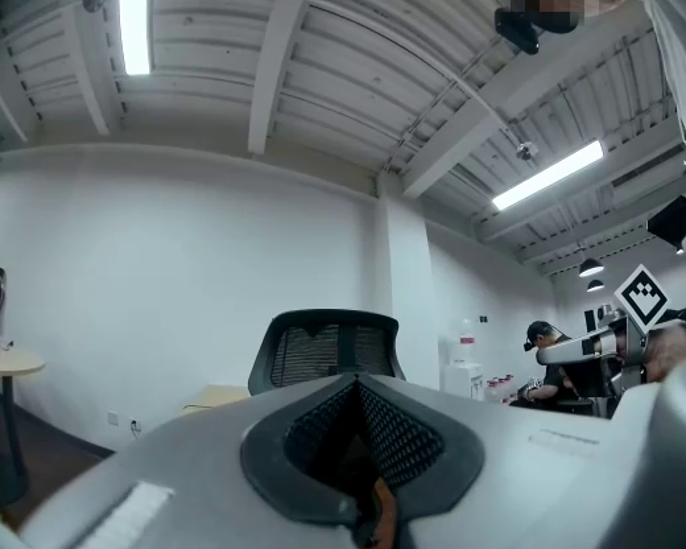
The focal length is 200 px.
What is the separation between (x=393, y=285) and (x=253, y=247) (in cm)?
116.7

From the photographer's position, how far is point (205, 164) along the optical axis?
1.444m

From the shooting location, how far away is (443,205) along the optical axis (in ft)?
8.381

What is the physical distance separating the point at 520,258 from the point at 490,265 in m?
1.665

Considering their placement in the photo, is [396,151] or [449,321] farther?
[449,321]

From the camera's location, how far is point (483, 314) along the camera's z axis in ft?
7.950

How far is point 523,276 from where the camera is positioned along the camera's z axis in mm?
3378

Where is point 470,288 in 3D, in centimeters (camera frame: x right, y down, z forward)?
(173.3, 18.0, 241.9)

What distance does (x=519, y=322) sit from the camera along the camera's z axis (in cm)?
287.8

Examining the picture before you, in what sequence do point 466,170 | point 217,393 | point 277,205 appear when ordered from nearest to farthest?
point 217,393
point 277,205
point 466,170

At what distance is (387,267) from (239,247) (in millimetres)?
1223

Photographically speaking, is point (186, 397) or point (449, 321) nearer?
point (186, 397)

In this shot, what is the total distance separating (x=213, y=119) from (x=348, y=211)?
63.54 inches

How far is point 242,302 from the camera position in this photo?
134.8 centimetres

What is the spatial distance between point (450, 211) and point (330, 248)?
1.974 metres

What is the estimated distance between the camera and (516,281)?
3.159 m

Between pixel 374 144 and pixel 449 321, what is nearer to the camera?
pixel 374 144

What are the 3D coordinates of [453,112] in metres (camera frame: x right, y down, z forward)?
(0.960, -1.459, 1.354)

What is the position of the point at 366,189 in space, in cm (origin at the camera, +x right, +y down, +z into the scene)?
(23.8, -90.0, 200.6)

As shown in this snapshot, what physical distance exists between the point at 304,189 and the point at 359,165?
72.8cm

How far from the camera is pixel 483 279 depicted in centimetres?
262.0

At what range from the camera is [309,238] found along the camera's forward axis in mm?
1691

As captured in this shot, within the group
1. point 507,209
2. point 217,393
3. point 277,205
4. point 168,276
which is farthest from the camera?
point 507,209
